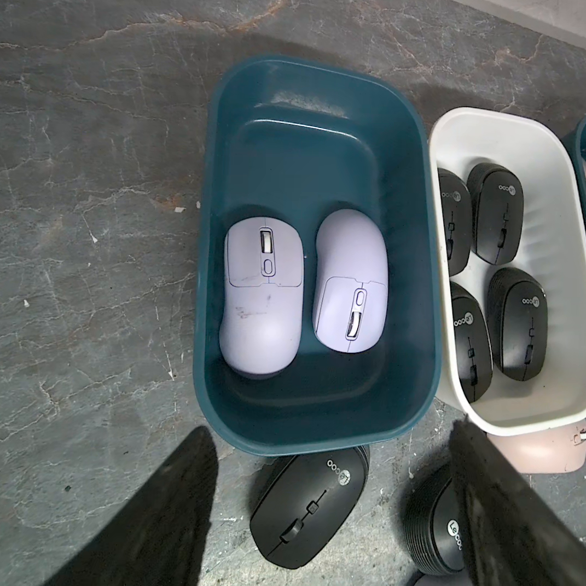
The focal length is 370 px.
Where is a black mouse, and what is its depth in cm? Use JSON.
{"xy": [315, 484], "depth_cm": 25.1}
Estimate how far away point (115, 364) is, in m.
0.248
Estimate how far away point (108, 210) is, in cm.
26.5
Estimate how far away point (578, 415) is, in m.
0.291
